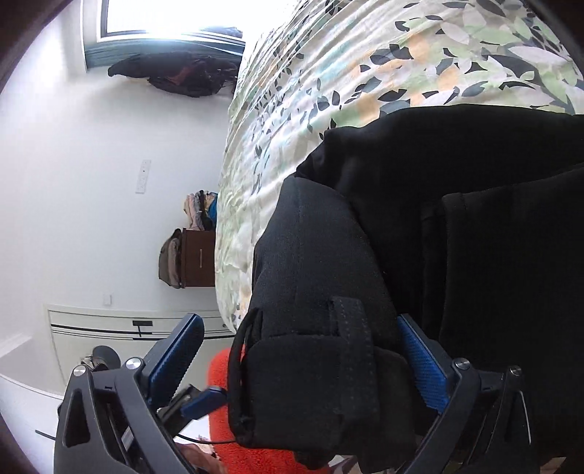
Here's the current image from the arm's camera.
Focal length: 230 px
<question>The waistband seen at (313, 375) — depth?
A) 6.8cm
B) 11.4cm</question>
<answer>A)</answer>
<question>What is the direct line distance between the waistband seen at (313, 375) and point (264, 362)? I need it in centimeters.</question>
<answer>1.9cm</answer>
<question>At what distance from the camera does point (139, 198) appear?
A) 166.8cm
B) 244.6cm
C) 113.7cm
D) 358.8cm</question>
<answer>A)</answer>
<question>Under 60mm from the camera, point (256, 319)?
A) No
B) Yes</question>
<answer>A)</answer>
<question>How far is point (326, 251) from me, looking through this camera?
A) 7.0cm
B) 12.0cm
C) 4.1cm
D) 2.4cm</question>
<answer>B)</answer>
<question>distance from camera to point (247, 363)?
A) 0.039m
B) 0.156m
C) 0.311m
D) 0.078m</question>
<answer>D)</answer>
